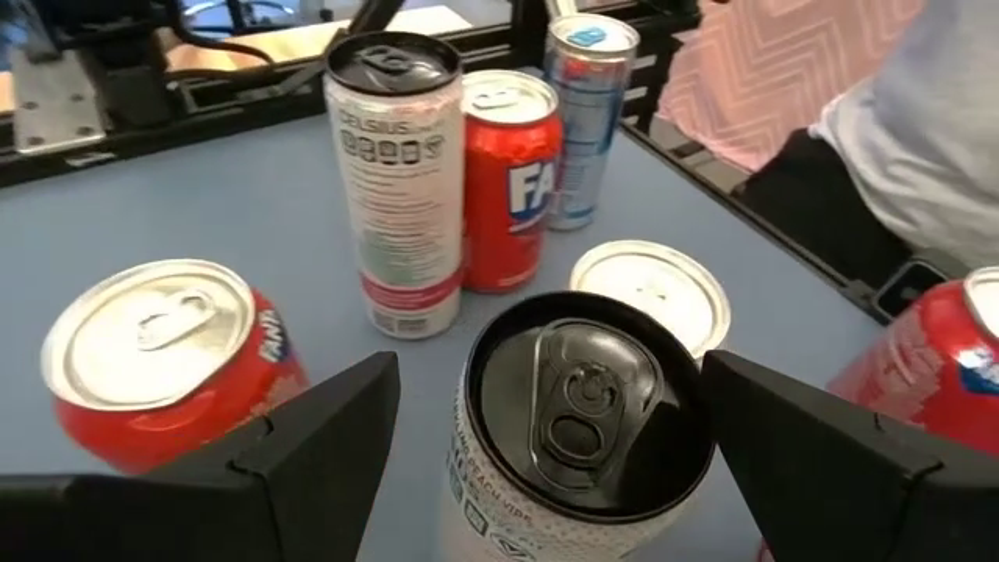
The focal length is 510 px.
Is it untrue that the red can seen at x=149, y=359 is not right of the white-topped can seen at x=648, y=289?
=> no
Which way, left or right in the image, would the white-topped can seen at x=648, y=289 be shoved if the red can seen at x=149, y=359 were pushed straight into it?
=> right
